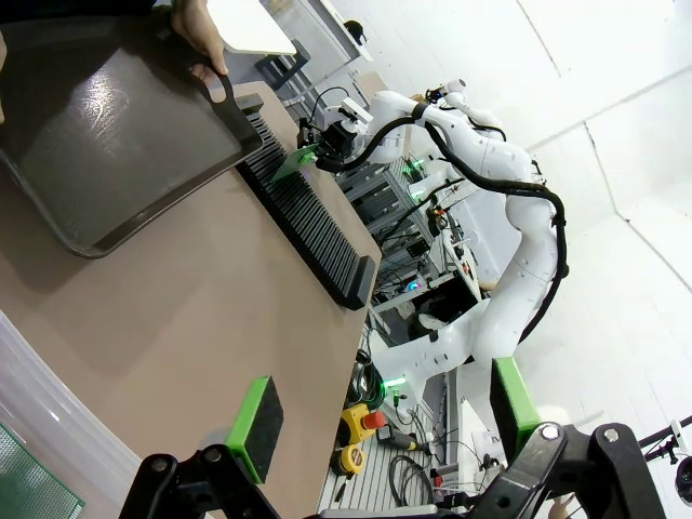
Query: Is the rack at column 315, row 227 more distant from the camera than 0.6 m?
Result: yes
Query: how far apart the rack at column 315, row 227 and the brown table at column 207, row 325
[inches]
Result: ~15 in
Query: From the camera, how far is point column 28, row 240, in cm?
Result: ~30 cm
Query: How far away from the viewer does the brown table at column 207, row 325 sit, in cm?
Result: ~47 cm
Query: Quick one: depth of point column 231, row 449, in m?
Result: ~0.10 m
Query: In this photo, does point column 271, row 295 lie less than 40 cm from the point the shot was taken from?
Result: no
